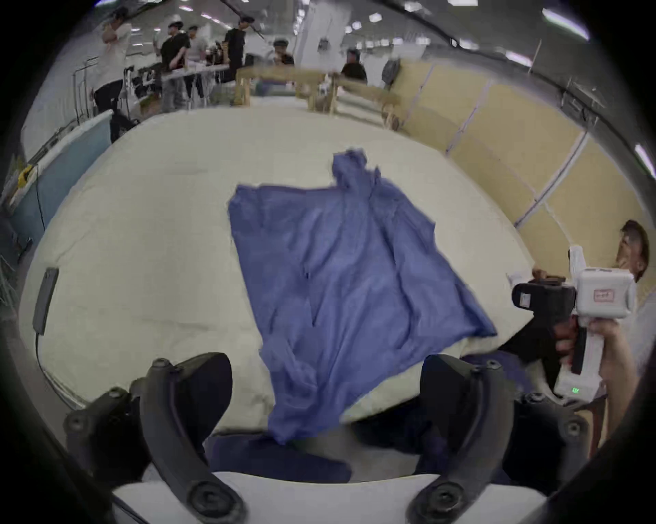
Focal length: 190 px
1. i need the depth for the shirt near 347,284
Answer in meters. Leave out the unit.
0.282
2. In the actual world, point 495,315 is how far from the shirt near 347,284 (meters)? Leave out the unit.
0.385
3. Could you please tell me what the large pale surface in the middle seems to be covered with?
It seems to be covered with a pale fabric.
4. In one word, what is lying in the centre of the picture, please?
Shirt
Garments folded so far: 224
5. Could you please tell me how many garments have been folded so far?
224 garments
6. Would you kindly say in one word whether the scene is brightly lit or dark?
Bright
